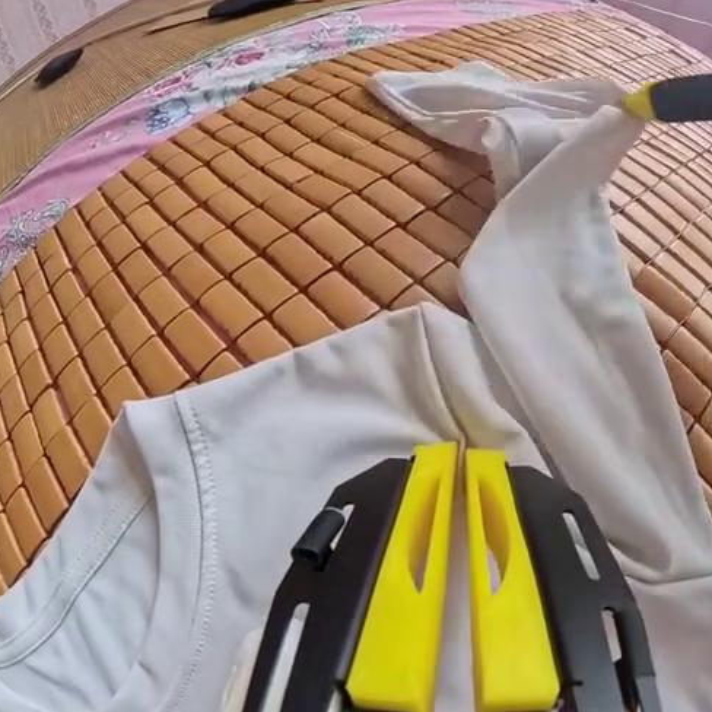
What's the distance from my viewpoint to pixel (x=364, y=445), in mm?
Maybe 169 mm.
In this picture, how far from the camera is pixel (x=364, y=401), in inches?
7.1 in, roughly.
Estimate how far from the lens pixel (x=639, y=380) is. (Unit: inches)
About 6.4 in.
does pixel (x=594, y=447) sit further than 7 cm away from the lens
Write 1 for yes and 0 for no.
1
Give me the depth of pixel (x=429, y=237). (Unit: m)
Pixel (x=429, y=237) sits about 0.231 m away.
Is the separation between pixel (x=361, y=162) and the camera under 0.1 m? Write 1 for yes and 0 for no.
0
